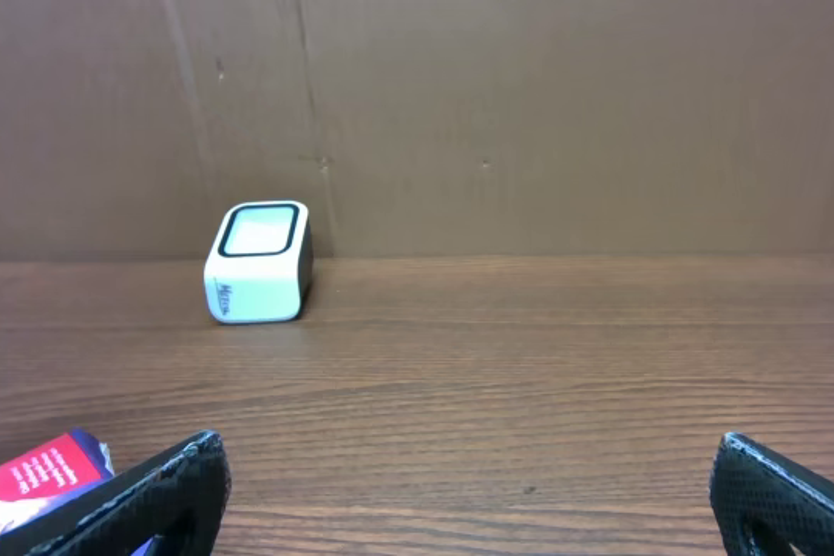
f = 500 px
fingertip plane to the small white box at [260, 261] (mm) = 373
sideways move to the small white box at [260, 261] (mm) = 203 to the left
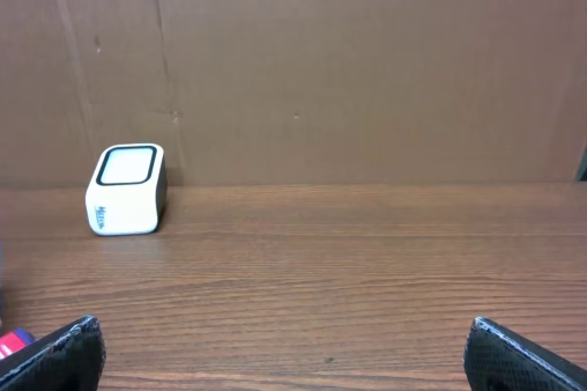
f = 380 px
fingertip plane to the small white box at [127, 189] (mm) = 373
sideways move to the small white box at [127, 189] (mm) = 203 to the left
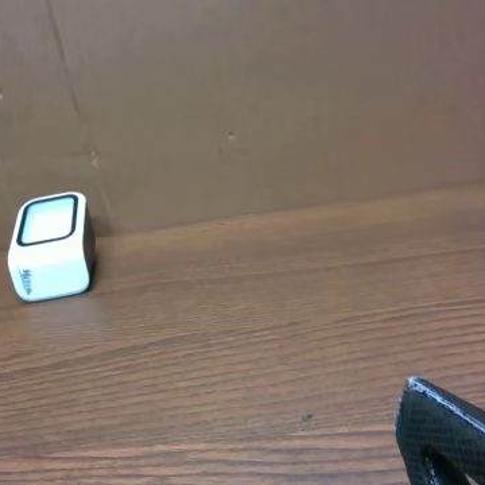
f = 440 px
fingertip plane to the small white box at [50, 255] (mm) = 368
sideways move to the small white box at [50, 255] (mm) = 152 to the left
